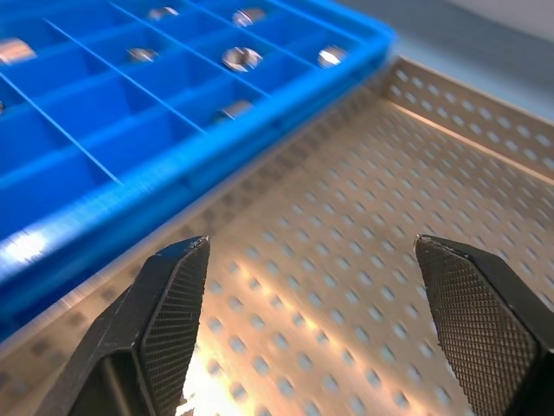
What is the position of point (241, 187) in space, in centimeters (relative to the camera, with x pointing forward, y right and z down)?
(25.1, -2.1, -1.4)

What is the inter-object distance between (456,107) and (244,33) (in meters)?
0.214

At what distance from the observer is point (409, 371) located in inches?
7.63

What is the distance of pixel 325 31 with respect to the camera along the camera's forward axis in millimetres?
336

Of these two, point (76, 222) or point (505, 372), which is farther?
point (76, 222)

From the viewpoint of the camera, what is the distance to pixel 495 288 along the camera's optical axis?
6.8cm

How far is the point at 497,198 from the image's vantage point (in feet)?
0.956

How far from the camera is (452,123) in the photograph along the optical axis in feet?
1.094

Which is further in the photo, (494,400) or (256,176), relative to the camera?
(256,176)

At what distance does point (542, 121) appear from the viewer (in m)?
0.289

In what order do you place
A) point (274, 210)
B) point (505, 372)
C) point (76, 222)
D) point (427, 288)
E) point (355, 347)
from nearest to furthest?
point (505, 372) < point (427, 288) < point (76, 222) < point (355, 347) < point (274, 210)

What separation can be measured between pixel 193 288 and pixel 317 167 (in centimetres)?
21.8

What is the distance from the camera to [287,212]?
0.260 meters

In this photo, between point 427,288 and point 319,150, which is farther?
point 319,150

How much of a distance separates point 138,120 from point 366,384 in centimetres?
22.0

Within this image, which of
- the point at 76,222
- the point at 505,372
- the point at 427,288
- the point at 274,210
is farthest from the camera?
the point at 274,210

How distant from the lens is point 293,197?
0.269 m

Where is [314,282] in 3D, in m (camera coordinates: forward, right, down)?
(0.229, 0.029, 0.050)

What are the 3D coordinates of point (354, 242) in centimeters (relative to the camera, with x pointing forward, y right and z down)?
(25.1, 6.1, 2.6)

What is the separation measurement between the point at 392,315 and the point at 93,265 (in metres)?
0.178

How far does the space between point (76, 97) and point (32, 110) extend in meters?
0.032

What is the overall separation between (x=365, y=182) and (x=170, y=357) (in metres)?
0.244

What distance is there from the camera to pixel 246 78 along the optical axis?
291 mm
